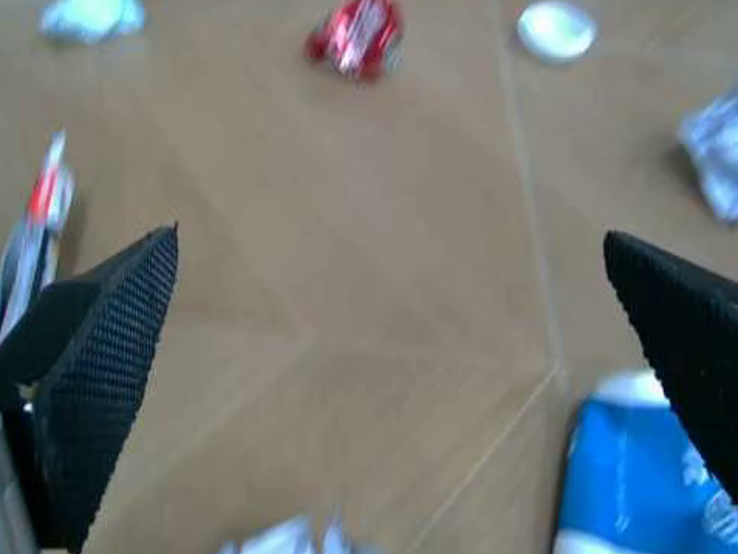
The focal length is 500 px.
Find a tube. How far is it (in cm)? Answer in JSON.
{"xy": [25, 263], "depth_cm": 39.3}
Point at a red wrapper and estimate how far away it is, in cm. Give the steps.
Pixel: (359, 28)
Endpoints: (331, 16), (393, 47)
Apparent span = √((393 - 331)² + (47 - 16)²) = 69 px
True span ≈ 8.0 cm
Distance = focal length · true span / apparent span = 500 · 8.0 / 69 = 58.0 cm
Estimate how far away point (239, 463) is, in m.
0.360
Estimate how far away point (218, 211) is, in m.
0.493
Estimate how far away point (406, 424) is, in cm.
37.7
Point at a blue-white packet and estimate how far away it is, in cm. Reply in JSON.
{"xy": [644, 488], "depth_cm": 31.3}
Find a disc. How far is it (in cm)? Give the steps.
Pixel: (554, 28)
Endpoints: (525, 7), (585, 52)
Apparent span = √((585 - 525)² + (52 - 7)²) = 75 px
True span ≈ 9.4 cm
Distance = focal length · true span / apparent span = 500 · 9.4 / 75 = 62.7 cm
